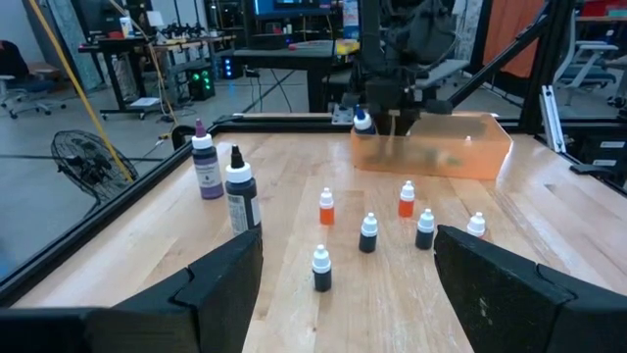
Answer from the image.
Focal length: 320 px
the spot at pixel (467, 43) farther than the spot at pixel (498, 256) by (meters)	4.17
further back: the spot at pixel (144, 216) or the spot at pixel (40, 221)	spot at pixel (40, 221)
distant one of the spot at pixel (292, 207), the spot at pixel (355, 260)	spot at pixel (292, 207)
